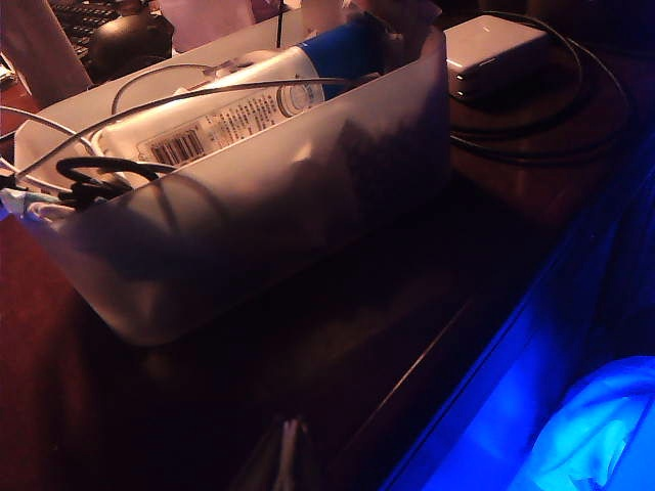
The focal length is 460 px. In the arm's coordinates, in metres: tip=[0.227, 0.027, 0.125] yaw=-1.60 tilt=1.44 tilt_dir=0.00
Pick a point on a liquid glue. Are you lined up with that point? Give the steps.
Liquid glue: pixel (251, 102)
Where the gripper would land if lowered straight down: below the picture
Error right in the picture ~ -0.037 m
Error up in the picture ~ 0.180 m
Picture right, in the arm's axes = (cos(yaw), sin(yaw)) = (cos(-1.60), sin(-1.60)) = (-0.029, -1.000)
Picture up, in the arm's axes = (-sin(yaw), cos(yaw)) = (1.000, -0.029)
Move = error right * picture right + error up * picture up = -0.037 * (-0.029, -1.000) + 0.180 * (1.000, -0.029) = (0.181, 0.032) m
Target = tip + move = (0.227, 0.027) + (0.181, 0.032) = (0.408, 0.059) m
Length of the move = sqrt(0.181**2 + 0.032**2) = 0.184 m
Lined up (within 0.02 m)? 0.184 >= 0.02, so no
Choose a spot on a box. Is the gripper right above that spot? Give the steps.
Box: pixel (307, 194)
Where the gripper would land if lowered straight down: below the picture
Error right in the picture ~ -0.014 m
Error up in the picture ~ 0.143 m
Picture right, in the arm's axes = (cos(yaw), sin(yaw)) = (cos(-1.60), sin(-1.60)) = (-0.029, -1.000)
Picture up, in the arm's axes = (-sin(yaw), cos(yaw)) = (1.000, -0.029)
Move = error right * picture right + error up * picture up = -0.014 * (-0.029, -1.000) + 0.143 * (1.000, -0.029) = (0.143, 0.010) m
Target = tip + move = (0.227, 0.027) + (0.143, 0.010) = (0.370, 0.037) m
Length of the move = sqrt(0.143**2 + 0.010**2) = 0.143 m
Lined up (within 0.02 m)? 0.143 >= 0.02, so no
